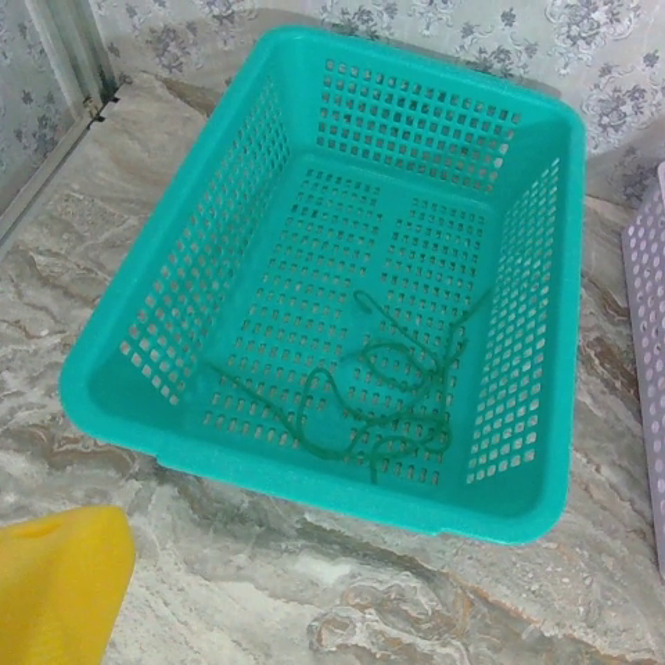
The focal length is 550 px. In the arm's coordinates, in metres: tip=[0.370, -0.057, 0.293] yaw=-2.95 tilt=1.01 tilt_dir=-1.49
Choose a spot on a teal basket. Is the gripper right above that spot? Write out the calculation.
Teal basket: at (180, 319)
Where the gripper would land: (321, 629)
Offset right in the picture ≈ -0.107 m
Offset up in the picture ≈ 0.170 m
Picture right, in the arm's axes = (cos(yaw), sin(yaw)) = (cos(-2.95), sin(-2.95)) = (-0.982, -0.190)
Picture up, in the arm's axes = (-sin(yaw), cos(yaw)) = (0.190, -0.982)
Move = offset right × picture right + offset up × picture up = -0.107 × (-0.982, -0.190) + 0.170 × (0.190, -0.982) = (0.137, -0.147) m
Target = tip + move = (0.370, -0.057) + (0.137, -0.147) = (0.507, -0.204) m
Length of the move = √(0.137² + (-0.147)²) = 0.201 m
Lined up (within 0.02 m)? 0.201 ≥ 0.02, so no
